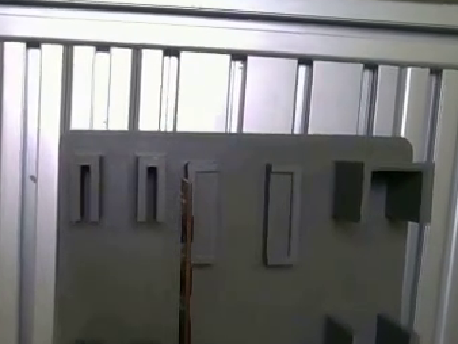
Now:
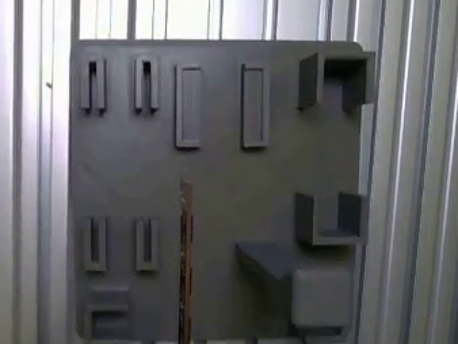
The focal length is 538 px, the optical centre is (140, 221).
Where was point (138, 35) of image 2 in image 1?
[142, 124]
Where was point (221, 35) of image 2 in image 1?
[242, 122]
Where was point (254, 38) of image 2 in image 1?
[282, 129]
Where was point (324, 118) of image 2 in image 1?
[363, 228]
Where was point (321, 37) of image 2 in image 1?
[362, 129]
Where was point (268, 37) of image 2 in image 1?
[299, 128]
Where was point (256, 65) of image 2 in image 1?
[285, 169]
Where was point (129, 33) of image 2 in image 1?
[131, 119]
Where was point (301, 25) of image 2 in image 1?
[339, 115]
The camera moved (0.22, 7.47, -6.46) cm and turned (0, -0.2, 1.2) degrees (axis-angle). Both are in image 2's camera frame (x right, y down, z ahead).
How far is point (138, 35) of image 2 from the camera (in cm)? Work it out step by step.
Same point in image 1: (142, 124)
Lens distortion: small
Without the rotation = (142, 124) rotated by (0, 0.2, -1.2) degrees = (142, 124)
Parallax in y = 124 - 35 = 89 px
Pixels from centre = 124 - 221 = -97 px
Depth = (focal length × move down - pixels from centre × move ahead) / parallax = (538 × 7.47 - (-97) × (-6.46)) / 89 = (4018.86 - 626.62) / 89 = 3392.24 / 89 = 38.1 cm
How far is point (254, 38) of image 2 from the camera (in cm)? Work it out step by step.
Same point in image 1: (282, 129)
Lens distortion: small
Without the rotation = (282, 129) rotated by (0, 0.2, -1.2) degrees = (282, 126)
Parallax in y = 126 - 38 = 88 px
Pixels from centre = 126 - 221 = -95 px
Depth = (focal length × move down - pixels from centre × move ahead) / parallax = (538 × 7.47 - (-95) × (-6.46)) / 88 = (4018.86 - 613.7) / 88 = 3405.16 / 88 = 38.7 cm
